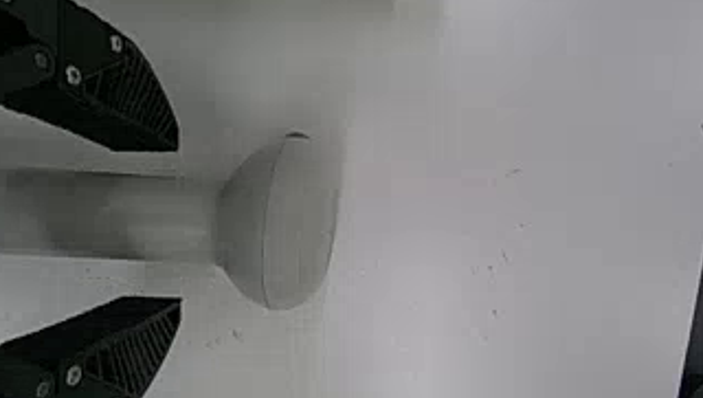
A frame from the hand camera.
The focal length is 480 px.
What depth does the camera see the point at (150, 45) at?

20.1 centimeters.

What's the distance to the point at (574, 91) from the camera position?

30.8 centimeters.

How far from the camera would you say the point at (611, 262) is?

34.2 centimeters.

